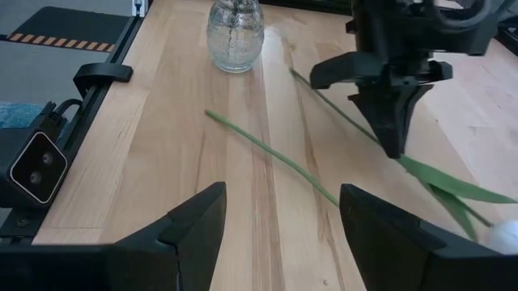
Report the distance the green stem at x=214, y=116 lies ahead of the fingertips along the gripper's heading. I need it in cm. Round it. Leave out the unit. 19
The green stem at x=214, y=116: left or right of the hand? left
